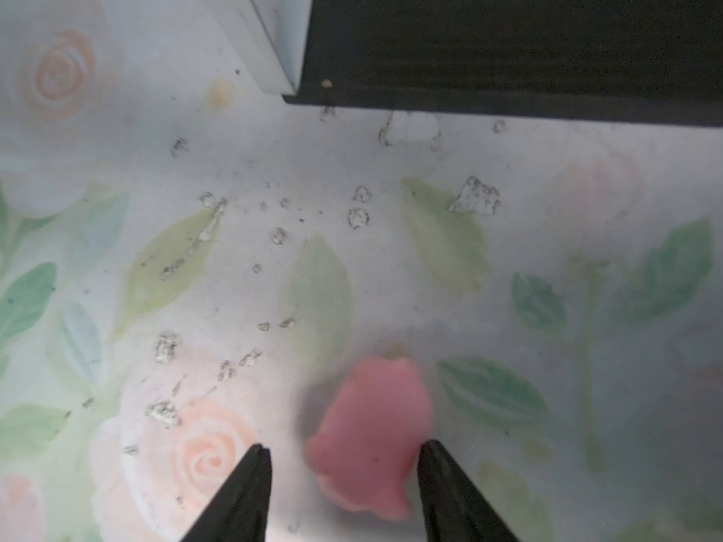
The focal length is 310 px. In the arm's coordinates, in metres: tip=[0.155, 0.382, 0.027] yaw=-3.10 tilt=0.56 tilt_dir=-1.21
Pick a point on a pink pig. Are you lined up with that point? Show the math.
Pink pig: at (363, 469)
Where the gripper would land: (346, 432)
Offset right in the image ≈ 0.008 m
Offset up in the image ≈ -0.006 m
Image right, in the arm's axes = (cos(yaw), sin(yaw)) = (cos(-3.10), sin(-3.10)) = (-0.999, -0.042)
Image up, in the arm's axes = (-sin(yaw), cos(yaw)) = (0.042, -0.999)
Move = offset right · image right + offset up · image up = 0.008 · (-0.999, -0.042) + (-0.006) · (0.042, -0.999) = (-0.008, 0.006) m
Goal = tip + move = (0.155, 0.382) + (-0.008, 0.006) = (0.147, 0.388) m
Length of the move = √((-0.008)² + 0.006²) = 0.010 m
Lined up (within 0.02 m)? 0.010 < 0.02, so yes
